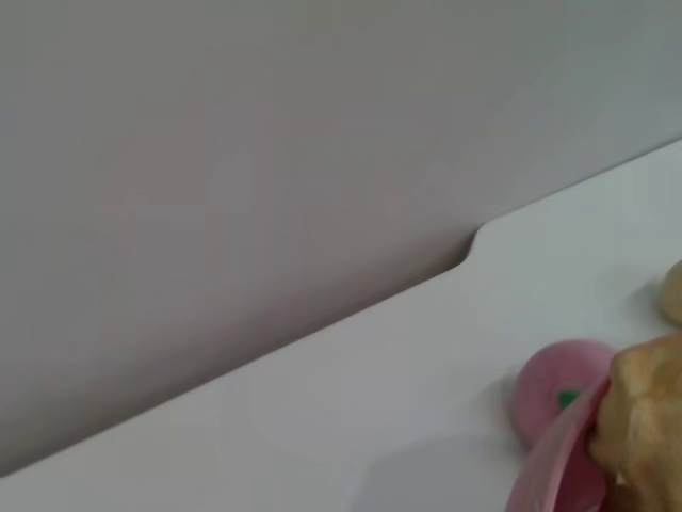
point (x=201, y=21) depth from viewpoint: 241mm
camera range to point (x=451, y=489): 308mm
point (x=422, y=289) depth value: 418mm
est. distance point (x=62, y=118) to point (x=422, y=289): 251mm
